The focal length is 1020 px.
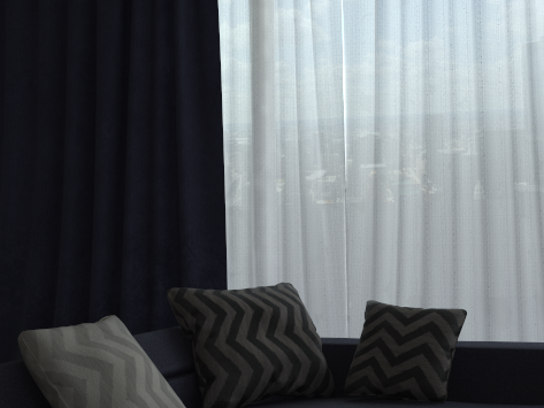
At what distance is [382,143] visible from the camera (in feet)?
15.1

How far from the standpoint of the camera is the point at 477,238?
4464 millimetres

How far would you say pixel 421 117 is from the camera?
4.56 metres

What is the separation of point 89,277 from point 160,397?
2.28 metres

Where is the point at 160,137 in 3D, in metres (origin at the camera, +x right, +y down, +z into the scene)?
(-0.54, -0.33, 5.03)

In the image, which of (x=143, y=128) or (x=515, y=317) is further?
(x=143, y=128)

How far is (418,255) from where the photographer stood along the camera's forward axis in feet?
15.1

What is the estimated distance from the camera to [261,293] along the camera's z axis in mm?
3964

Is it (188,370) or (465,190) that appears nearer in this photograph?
(188,370)

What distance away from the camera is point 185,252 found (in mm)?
4951

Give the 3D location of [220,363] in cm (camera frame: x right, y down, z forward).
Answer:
(-18, 56, 369)

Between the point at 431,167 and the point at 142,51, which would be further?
the point at 142,51

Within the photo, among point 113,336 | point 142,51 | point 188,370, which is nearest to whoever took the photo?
point 113,336

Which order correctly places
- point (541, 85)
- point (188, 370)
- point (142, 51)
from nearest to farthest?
point (188, 370) < point (541, 85) < point (142, 51)

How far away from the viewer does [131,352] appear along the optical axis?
3.09 metres

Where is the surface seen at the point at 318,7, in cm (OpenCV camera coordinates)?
(22, -93, 477)

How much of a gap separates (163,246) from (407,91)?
1418 mm

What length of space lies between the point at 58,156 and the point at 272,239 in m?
1.25

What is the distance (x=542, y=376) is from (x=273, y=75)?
79.2 inches

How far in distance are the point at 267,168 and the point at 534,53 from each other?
4.53ft

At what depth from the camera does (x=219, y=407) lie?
365 cm

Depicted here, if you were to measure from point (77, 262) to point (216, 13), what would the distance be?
4.72ft

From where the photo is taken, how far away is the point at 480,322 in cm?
445
